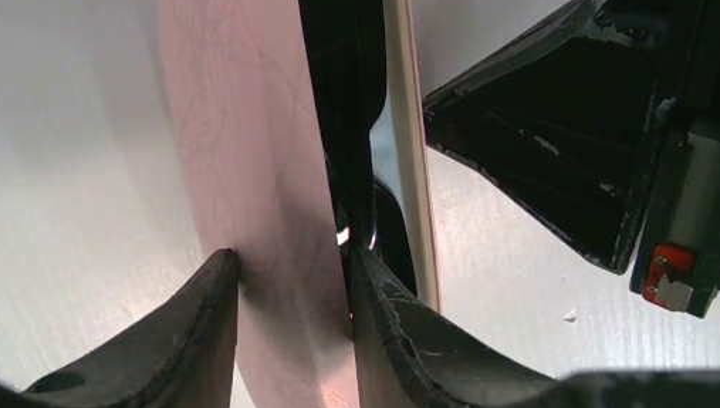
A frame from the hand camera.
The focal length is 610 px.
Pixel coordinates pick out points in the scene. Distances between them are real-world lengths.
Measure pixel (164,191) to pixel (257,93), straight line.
8.6 centimeters
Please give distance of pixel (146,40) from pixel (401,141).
8.4 centimeters
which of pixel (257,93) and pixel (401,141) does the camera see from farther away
pixel (401,141)
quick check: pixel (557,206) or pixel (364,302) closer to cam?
pixel (364,302)
